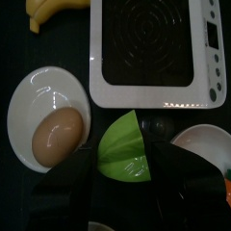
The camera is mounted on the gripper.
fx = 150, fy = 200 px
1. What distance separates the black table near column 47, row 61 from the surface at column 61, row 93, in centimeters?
4.5
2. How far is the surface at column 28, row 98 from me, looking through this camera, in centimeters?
19.2
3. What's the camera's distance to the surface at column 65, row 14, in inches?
8.6
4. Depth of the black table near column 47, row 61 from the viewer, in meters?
0.208
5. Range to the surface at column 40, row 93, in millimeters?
193
